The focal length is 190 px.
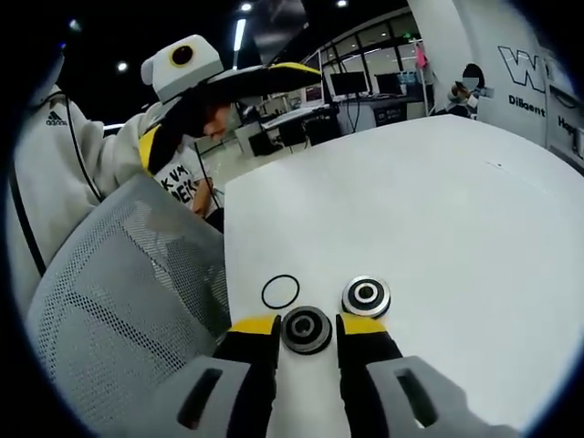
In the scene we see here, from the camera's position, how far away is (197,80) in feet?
0.459

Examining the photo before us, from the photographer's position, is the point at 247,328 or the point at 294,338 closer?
the point at 247,328

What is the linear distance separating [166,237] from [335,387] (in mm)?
268

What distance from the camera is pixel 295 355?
0.454 feet

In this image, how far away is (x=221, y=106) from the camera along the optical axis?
0.170 meters

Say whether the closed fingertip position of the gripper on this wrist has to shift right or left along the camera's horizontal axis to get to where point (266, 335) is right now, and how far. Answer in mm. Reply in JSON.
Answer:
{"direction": "left", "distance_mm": 20}

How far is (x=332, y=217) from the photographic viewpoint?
27.4 cm

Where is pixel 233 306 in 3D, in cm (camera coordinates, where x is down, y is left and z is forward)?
(9.4, 7.8, 19.8)

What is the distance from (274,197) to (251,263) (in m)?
0.168

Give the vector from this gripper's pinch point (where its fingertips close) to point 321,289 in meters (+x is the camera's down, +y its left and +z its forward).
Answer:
(0.005, -0.017, 0.061)

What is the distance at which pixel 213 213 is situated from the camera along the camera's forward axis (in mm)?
872

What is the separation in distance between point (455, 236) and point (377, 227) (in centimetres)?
10.5

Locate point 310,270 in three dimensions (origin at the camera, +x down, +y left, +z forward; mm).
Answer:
(52, -11, 211)

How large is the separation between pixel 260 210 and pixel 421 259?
0.276 metres

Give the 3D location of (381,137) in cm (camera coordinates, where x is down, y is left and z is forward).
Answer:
(-27.2, -25.4, 52.6)

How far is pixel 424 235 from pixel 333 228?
0.394 feet

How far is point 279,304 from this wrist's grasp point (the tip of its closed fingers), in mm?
69

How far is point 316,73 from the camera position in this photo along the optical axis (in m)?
0.117

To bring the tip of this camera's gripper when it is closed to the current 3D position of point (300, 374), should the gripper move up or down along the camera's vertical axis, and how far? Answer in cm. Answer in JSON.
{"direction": "down", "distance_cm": 6.1}

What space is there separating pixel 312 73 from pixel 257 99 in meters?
0.071

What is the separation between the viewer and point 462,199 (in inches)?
8.60

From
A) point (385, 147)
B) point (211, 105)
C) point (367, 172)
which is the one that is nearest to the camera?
point (211, 105)

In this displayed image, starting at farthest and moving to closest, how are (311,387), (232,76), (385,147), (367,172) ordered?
1. (385,147)
2. (367,172)
3. (232,76)
4. (311,387)

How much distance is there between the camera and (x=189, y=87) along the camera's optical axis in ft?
0.458

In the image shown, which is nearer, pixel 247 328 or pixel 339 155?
pixel 247 328

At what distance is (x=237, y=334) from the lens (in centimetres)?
7.8

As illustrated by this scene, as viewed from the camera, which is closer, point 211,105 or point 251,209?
point 211,105
